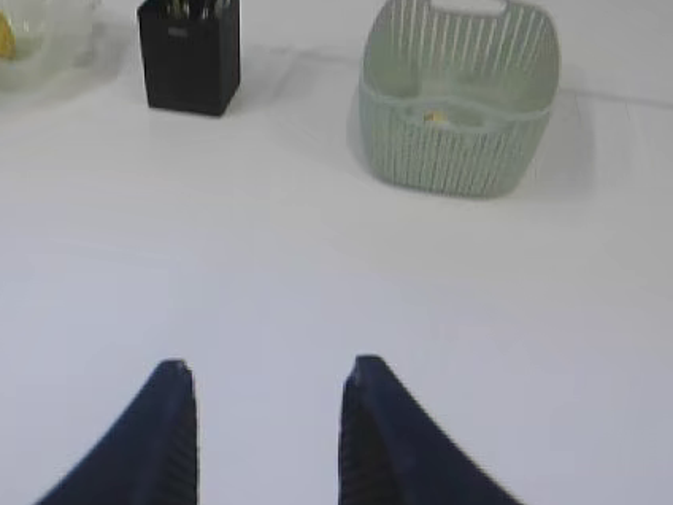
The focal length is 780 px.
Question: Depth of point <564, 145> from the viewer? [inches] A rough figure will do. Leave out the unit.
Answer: 28

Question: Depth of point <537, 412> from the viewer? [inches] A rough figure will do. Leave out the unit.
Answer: 20

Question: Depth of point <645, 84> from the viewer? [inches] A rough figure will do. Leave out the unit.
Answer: 31

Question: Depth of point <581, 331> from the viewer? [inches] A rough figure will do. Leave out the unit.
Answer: 22

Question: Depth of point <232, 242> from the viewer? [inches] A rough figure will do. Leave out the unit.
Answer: 23

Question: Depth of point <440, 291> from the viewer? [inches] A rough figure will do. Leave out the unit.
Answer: 22

